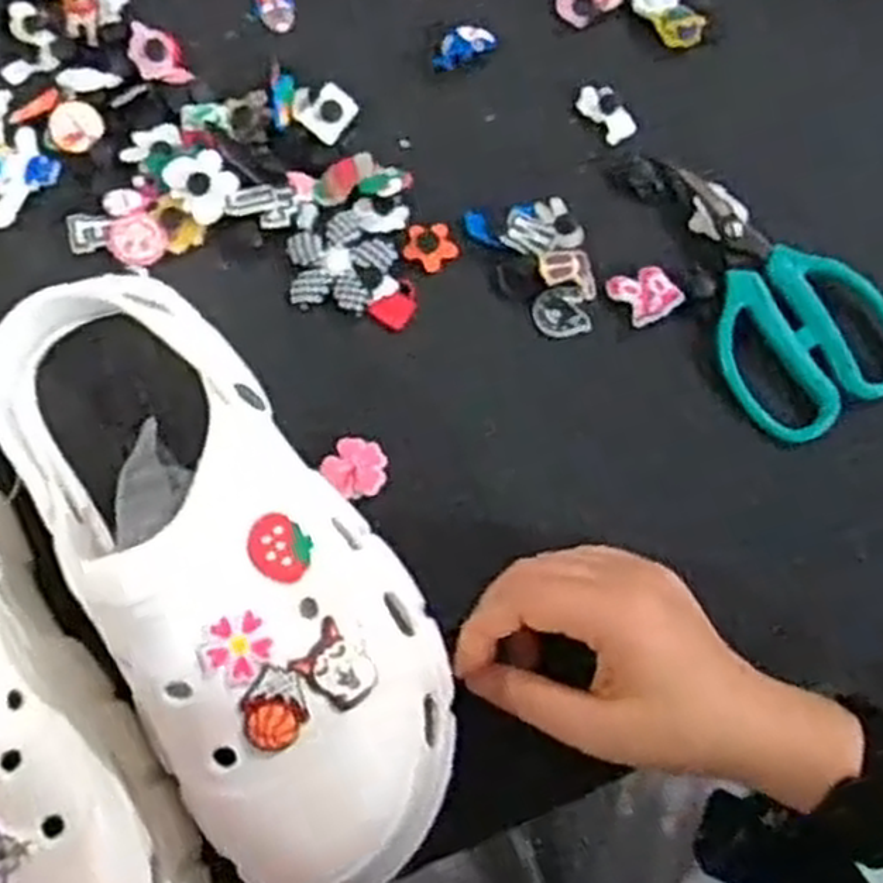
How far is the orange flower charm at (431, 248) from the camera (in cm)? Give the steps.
Edge pixels: (401, 249), (460, 249)
True span ≈ 2.9 cm
Span in the image = 460 - 401 = 59 px
Focal length ≈ 1090 px
Depth = focal length × true span / span in the image = 1090 × 2.9 / 59 = 53.6 cm
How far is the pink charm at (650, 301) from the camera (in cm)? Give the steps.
Edge pixels: (618, 274), (658, 321)
True span ≈ 2.9 cm
Span in the image = √((658 - 618)² + (321 - 274)²) = 62 px
Depth = focal length × true span / span in the image = 1090 × 2.9 / 62 = 51.0 cm
